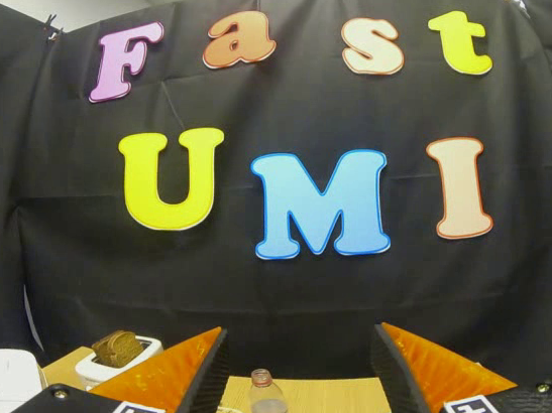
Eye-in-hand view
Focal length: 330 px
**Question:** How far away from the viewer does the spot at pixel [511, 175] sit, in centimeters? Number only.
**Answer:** 71

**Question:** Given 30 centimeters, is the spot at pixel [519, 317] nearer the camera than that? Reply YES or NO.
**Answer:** NO

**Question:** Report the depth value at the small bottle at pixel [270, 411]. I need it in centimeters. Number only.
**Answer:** 41

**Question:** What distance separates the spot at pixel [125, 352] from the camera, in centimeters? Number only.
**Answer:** 53

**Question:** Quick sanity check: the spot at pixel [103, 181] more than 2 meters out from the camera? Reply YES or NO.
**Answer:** NO

